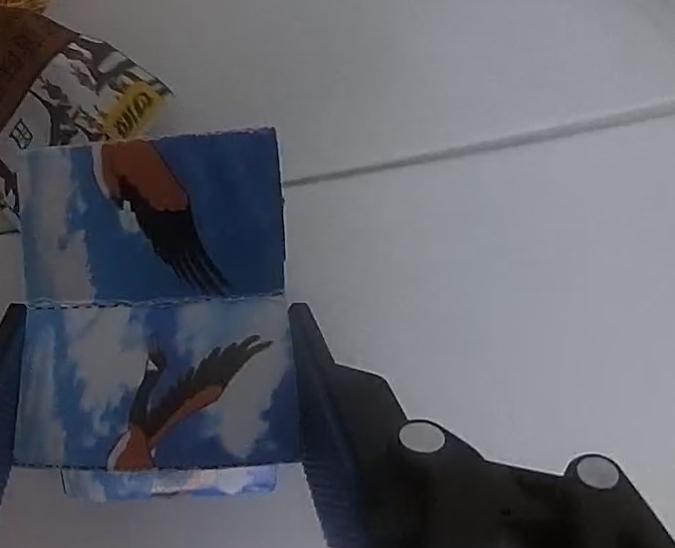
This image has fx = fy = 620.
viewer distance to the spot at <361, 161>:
158 millimeters
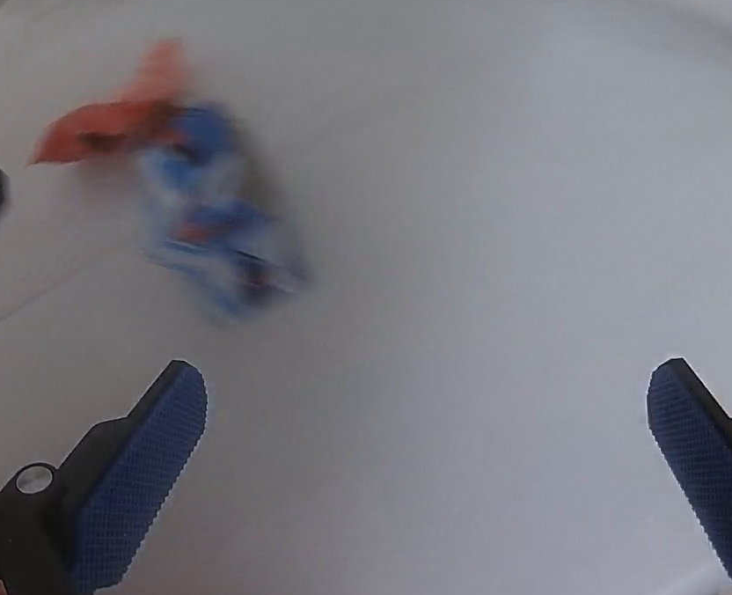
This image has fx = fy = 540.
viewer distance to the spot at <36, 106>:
342 millimeters
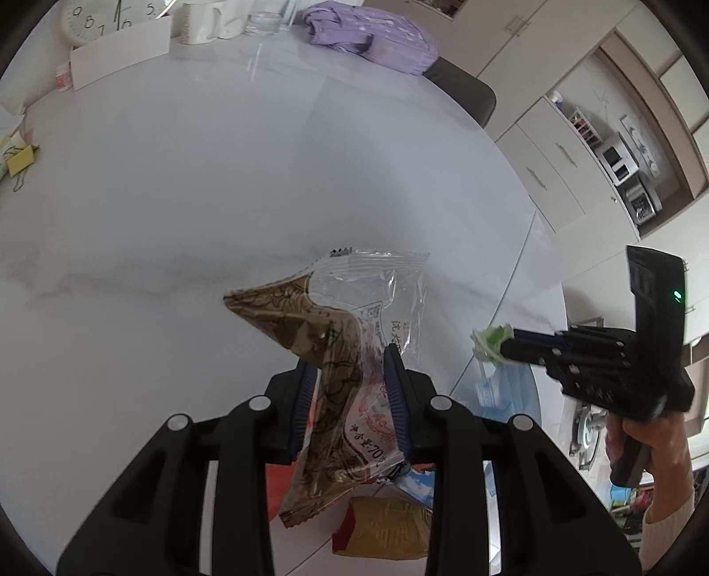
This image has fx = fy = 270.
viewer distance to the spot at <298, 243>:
229 millimeters
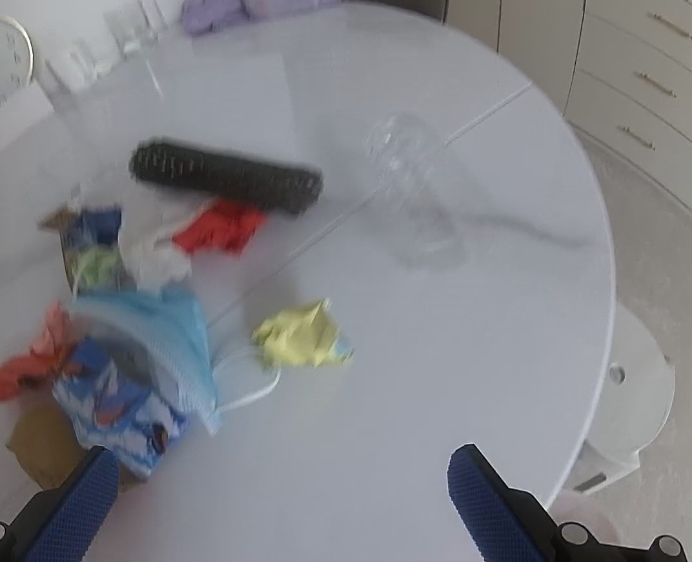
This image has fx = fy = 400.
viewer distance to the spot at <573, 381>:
228 millimeters
